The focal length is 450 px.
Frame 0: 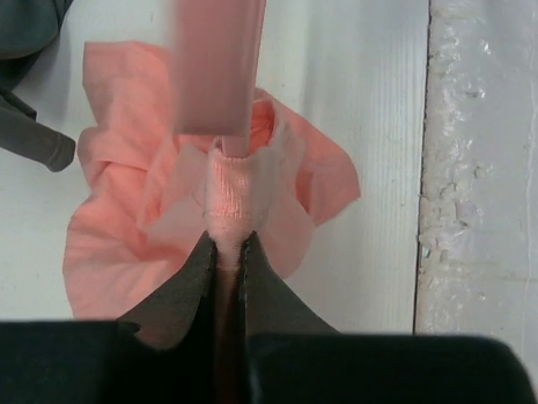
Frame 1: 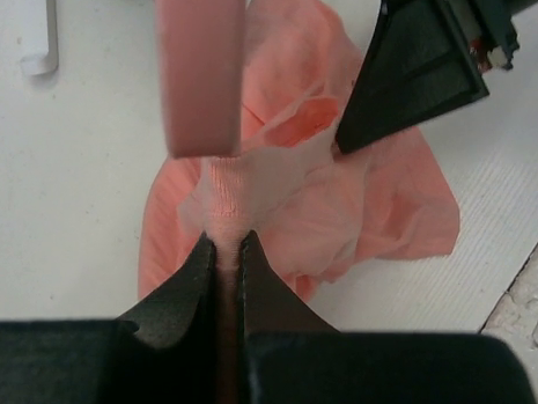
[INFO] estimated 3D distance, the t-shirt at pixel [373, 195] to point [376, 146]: 43 mm
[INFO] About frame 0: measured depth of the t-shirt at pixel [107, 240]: 358 mm
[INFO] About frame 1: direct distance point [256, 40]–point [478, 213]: 249 mm
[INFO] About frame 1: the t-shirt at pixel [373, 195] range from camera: 393 mm
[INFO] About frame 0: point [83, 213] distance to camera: 370 mm
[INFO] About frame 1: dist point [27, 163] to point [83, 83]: 101 mm
